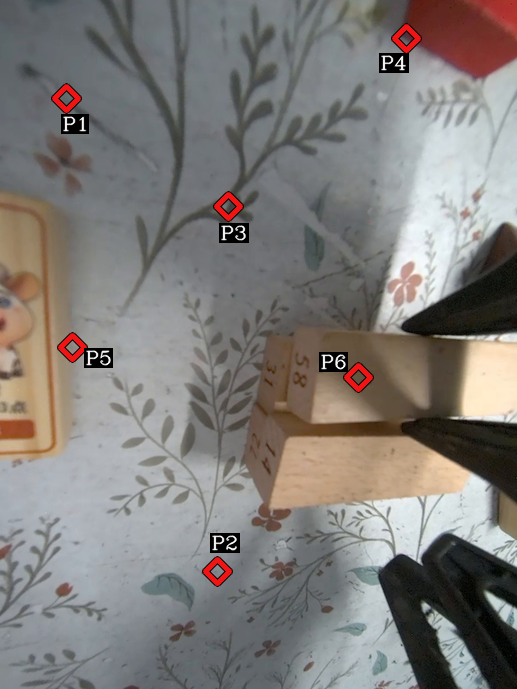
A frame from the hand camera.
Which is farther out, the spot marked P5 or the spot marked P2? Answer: The spot marked P2 is the more distant one.
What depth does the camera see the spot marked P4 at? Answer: I'd estimate 9.0cm.
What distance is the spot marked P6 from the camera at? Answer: 7.6cm.
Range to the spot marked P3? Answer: The camera is 8.5cm from the spot marked P3.
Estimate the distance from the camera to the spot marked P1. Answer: 7.0cm from the camera.
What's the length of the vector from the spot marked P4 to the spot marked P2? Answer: 19.1cm
